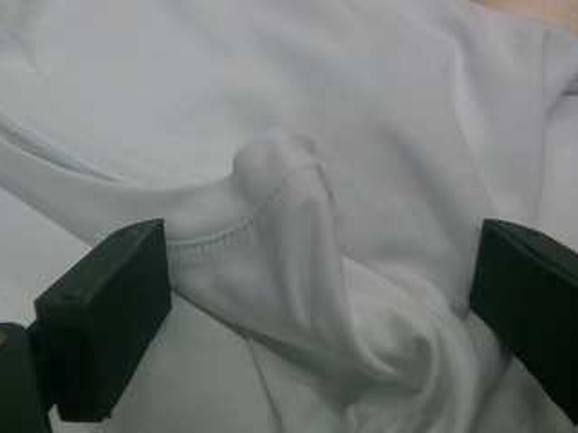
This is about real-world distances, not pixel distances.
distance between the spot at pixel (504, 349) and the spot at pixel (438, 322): 0.016 m
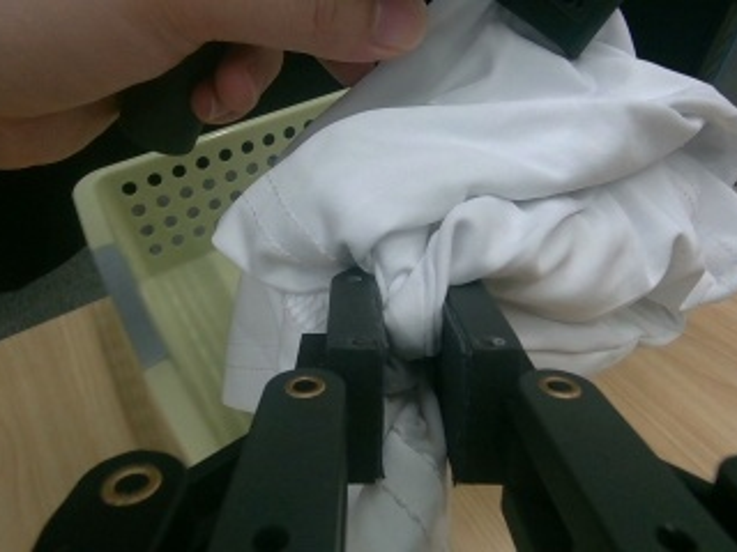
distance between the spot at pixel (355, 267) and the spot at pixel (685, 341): 0.268 m
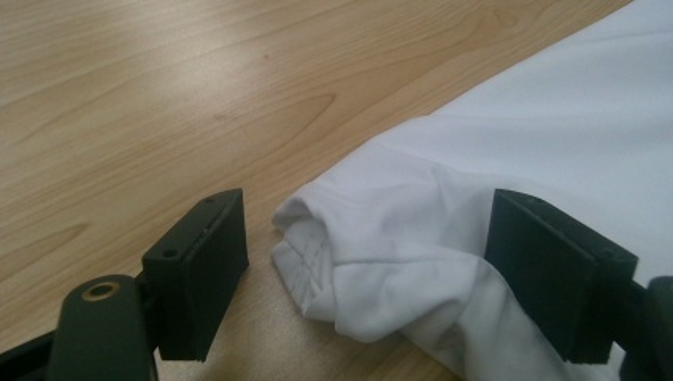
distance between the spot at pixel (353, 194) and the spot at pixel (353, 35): 0.104 m
